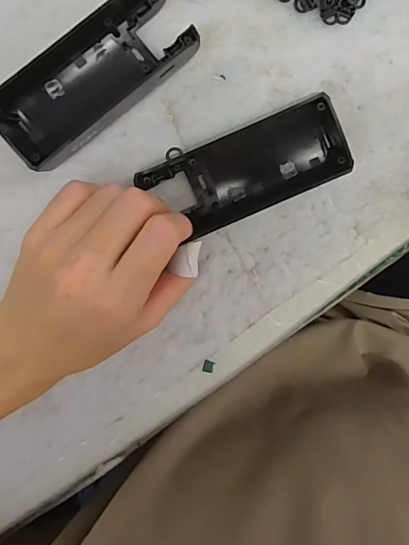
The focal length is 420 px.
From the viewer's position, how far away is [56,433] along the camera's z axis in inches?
10.93

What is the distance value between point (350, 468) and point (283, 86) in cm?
21.1

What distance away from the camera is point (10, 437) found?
0.275 m

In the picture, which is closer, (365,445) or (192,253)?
(192,253)

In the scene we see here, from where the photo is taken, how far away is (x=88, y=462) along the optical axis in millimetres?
283

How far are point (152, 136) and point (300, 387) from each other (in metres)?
0.217

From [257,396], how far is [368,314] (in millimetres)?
172

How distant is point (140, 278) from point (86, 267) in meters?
0.023

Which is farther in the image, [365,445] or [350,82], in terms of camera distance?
[365,445]

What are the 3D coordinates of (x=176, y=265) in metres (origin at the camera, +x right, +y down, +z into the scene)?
(-0.013, -0.008, 0.229)

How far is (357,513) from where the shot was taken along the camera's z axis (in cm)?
22.9

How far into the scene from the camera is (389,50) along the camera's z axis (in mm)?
212

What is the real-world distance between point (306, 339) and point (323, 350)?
0.65 inches

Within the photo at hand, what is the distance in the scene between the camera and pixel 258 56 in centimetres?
21.6

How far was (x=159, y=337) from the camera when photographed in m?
0.257

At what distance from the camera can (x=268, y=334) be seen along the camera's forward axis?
0.260 m

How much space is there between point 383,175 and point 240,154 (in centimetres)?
8.4

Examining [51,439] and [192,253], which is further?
[51,439]

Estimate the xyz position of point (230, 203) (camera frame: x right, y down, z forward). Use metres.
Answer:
(0.016, -0.042, 0.236)

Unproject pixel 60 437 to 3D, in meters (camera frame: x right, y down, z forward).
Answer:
(-0.079, 0.086, 0.278)

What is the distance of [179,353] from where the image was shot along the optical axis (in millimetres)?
259
